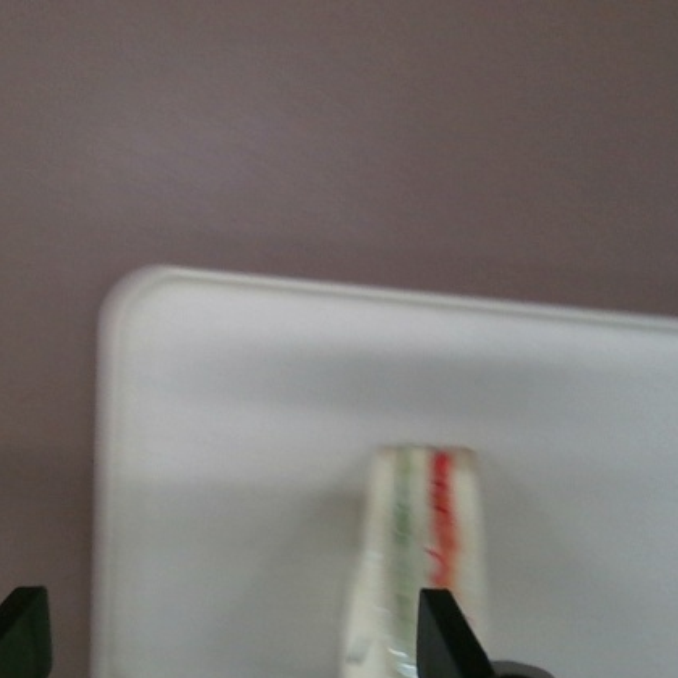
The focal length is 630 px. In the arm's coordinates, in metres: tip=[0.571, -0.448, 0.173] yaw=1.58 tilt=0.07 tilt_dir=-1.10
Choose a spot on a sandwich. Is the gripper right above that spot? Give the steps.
Sandwich: pixel (401, 549)
Going straight down, the gripper lands at: (280, 434)
Offset right in the image ≈ 0.059 m
Offset up in the image ≈ -0.046 m
Image right, in the arm's axes = (cos(yaw), sin(yaw)) = (cos(1.58), sin(1.58)) = (-0.009, 1.000)
Image up, in the arm's axes = (-sin(yaw), cos(yaw)) = (-1.000, -0.009)
Move = offset right × image right + offset up × image up = 0.059 × (-0.009, 1.000) + (-0.046) × (-1.000, -0.009) = (0.045, 0.059) m
New position = tip + move = (0.571, -0.448) + (0.045, 0.059) = (0.616, -0.389) m
Distance to move = √(0.045² + 0.059²) = 0.074 m
Lined up (within 0.02 m)? 0.074 ≥ 0.02, so no
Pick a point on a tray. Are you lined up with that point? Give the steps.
Tray: pixel (217, 485)
Going straight down, the gripper lands at: (280, 434)
Offset right in the image ≈ -0.034 m
Offset up in the image ≈ -0.028 m
Image right, in the arm's axes = (cos(yaw), sin(yaw)) = (cos(1.58), sin(1.58)) = (-0.009, 1.000)
Image up, in the arm's axes = (-sin(yaw), cos(yaw)) = (-1.000, -0.009)
Move = offset right × image right + offset up × image up = -0.034 × (-0.009, 1.000) + (-0.028) × (-1.000, -0.009) = (0.028, -0.034) m
New position = tip + move = (0.571, -0.448) + (0.028, -0.034) = (0.599, -0.482) m
Distance to move = √(0.028² + (-0.034)²) = 0.044 m
Lined up (within 0.02 m)? 0.044 ≥ 0.02, so no
